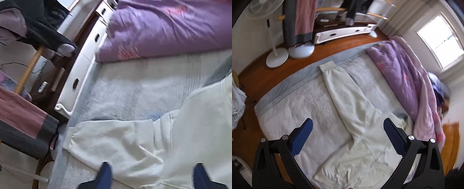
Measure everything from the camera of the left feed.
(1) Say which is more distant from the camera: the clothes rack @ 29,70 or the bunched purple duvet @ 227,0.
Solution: The clothes rack
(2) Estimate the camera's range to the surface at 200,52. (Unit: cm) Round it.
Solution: 65 centimetres
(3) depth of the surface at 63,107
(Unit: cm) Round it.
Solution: 156 centimetres
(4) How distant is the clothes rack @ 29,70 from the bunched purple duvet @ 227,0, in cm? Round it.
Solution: 137 centimetres
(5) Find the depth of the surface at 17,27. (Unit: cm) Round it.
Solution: 126 centimetres
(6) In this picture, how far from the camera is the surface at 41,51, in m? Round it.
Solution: 1.48 metres
